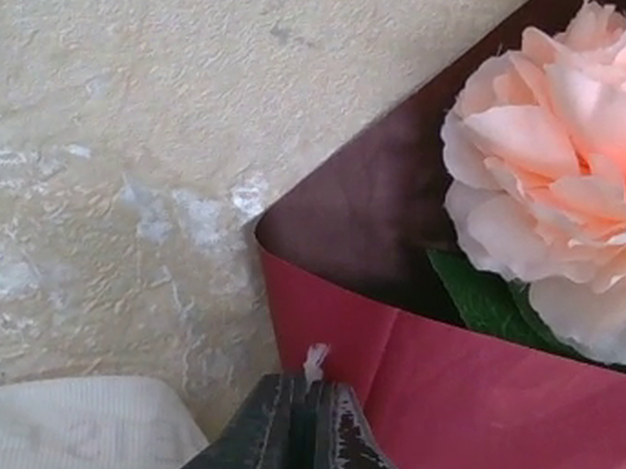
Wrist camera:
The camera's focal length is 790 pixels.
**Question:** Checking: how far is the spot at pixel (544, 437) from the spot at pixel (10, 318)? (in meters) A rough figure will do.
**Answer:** Somewhere around 0.11 meters.

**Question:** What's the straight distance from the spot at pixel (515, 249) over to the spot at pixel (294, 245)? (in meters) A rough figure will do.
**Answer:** About 0.05 meters apart.

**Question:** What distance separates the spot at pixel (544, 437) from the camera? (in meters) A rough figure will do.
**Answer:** Maybe 0.16 meters.

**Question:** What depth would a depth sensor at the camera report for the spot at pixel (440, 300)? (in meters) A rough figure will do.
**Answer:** 0.18 meters, roughly.

